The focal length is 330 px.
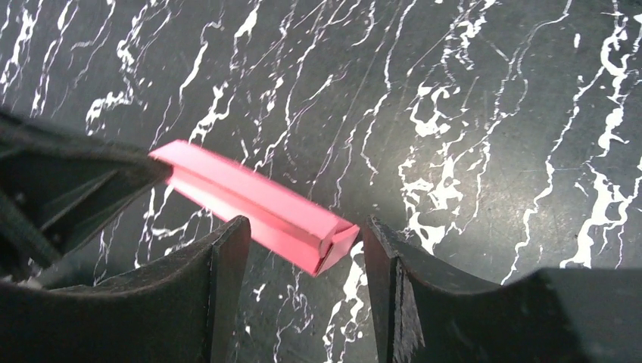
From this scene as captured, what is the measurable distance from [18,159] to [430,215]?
24.6cm

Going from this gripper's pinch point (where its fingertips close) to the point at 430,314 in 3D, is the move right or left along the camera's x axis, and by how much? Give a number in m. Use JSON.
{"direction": "right", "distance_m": 0.028}

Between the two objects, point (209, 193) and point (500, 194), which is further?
point (500, 194)

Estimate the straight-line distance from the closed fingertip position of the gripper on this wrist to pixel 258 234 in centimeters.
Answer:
5.7

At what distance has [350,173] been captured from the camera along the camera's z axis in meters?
0.269

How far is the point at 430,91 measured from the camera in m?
0.256

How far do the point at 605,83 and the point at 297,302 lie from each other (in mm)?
278

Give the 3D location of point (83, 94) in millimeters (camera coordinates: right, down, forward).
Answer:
(-261, -99, 356)

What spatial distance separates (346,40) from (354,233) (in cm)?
16.3

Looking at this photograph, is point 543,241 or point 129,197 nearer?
point 129,197

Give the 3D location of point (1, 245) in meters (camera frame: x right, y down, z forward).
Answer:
(-0.150, 0.028, 0.153)

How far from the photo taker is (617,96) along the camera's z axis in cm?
22.2

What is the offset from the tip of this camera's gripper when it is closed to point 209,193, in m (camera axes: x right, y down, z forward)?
(-0.063, -0.012, 0.058)

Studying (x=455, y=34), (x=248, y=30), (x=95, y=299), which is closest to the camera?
(x=95, y=299)

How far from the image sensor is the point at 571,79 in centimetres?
23.0

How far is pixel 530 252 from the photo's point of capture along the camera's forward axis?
0.230 metres

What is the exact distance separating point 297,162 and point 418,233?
4.52 inches

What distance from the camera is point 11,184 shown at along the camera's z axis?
15.0 cm

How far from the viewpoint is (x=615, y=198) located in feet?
0.715

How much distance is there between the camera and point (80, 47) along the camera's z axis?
363 millimetres

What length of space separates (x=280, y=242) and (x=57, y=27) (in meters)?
0.398

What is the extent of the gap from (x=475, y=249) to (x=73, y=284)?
39.1cm

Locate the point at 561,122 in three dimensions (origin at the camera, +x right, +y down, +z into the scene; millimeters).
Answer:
(170, -44, 230)

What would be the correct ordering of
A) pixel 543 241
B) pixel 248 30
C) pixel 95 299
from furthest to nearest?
pixel 248 30, pixel 543 241, pixel 95 299

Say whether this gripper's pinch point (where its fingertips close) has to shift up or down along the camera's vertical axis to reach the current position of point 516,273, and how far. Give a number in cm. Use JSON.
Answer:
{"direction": "down", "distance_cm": 4.5}

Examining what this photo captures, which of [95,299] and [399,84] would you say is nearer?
[95,299]

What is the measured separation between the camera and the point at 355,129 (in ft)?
0.886
